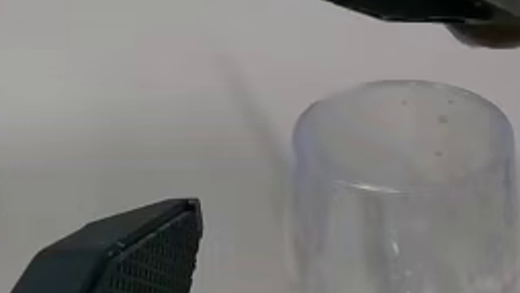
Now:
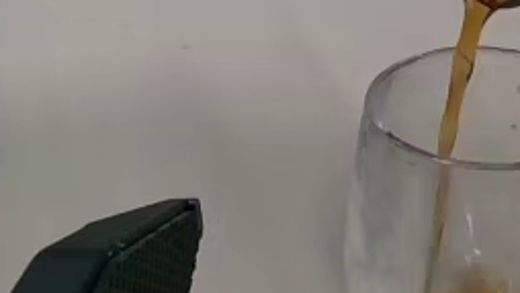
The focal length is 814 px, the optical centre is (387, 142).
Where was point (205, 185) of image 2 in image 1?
hidden
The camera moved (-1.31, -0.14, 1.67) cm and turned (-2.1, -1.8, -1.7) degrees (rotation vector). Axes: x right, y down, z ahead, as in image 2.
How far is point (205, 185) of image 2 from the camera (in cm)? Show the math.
In image 1: hidden, so can't triangulate
Depth ≈ 43.8 cm
